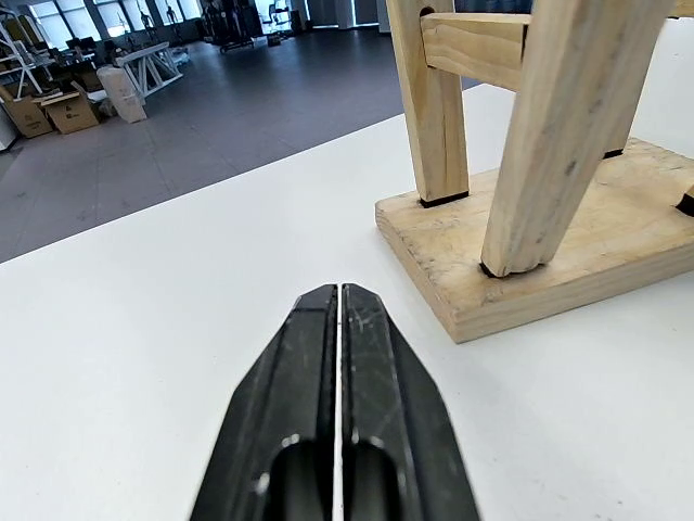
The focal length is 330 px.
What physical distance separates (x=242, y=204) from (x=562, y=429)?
1.096ft

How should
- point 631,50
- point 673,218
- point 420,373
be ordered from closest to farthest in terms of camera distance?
point 420,373 → point 631,50 → point 673,218

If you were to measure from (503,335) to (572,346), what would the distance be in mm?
33

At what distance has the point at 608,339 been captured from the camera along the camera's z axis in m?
0.17

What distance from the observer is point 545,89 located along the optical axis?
11.7cm

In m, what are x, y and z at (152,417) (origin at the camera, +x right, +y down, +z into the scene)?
(-0.110, 0.079, 0.186)

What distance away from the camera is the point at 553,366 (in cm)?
16.9

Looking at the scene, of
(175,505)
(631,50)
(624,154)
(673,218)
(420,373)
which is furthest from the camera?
(624,154)

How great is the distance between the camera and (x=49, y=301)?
28.0 centimetres

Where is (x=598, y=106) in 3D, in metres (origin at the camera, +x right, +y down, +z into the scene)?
(0.094, -0.064, 0.123)

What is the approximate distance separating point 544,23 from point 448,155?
13.2cm

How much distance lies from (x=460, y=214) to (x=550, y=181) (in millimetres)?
99

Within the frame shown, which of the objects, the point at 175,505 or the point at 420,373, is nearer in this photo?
the point at 420,373

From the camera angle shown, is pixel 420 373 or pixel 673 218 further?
pixel 673 218

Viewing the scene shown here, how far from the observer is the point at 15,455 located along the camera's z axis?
17.9 cm

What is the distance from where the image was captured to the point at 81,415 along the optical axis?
0.634 ft

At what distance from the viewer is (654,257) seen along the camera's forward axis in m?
0.18

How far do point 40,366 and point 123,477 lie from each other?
0.411ft

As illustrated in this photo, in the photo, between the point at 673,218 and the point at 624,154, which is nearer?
the point at 673,218

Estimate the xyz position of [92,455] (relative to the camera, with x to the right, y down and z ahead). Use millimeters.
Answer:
(-135, 95, 174)

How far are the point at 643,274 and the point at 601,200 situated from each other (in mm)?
61

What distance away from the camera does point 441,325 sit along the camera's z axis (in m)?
0.20

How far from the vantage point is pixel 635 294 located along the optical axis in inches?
7.60
